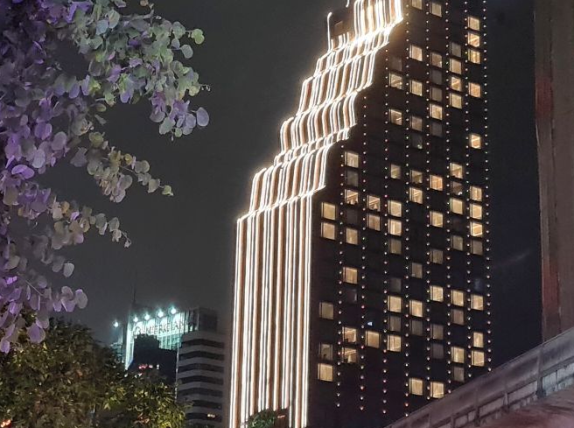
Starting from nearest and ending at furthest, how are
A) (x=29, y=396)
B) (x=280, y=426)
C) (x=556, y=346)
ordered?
(x=29, y=396) → (x=556, y=346) → (x=280, y=426)

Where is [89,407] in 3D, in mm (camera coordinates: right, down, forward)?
(-2798, 2742, 15084)

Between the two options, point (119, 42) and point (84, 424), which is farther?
point (84, 424)

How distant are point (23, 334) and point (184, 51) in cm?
768

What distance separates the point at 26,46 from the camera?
23.6ft

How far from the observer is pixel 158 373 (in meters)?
18.3

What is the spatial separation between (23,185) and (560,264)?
6775cm

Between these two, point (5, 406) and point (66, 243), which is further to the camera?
point (5, 406)

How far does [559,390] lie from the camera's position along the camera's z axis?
3193 centimetres

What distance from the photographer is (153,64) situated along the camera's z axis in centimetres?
771

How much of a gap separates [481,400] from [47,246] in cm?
3094

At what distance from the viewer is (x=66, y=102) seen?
748 cm

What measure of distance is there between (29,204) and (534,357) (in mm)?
28562

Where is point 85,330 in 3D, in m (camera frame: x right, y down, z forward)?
(-2.91, 1.68, 15.32)

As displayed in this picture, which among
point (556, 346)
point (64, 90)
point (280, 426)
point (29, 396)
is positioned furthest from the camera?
point (280, 426)

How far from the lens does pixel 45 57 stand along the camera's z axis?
24.0ft

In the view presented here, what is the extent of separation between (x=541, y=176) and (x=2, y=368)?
6730 centimetres

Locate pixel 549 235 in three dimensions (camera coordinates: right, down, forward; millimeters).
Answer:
(18239, 1457, 74422)

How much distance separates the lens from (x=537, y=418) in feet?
116

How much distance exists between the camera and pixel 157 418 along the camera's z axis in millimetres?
16841

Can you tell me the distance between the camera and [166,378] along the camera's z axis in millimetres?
18293

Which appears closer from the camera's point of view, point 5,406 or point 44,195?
point 44,195

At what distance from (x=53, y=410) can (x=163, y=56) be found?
7.94 m
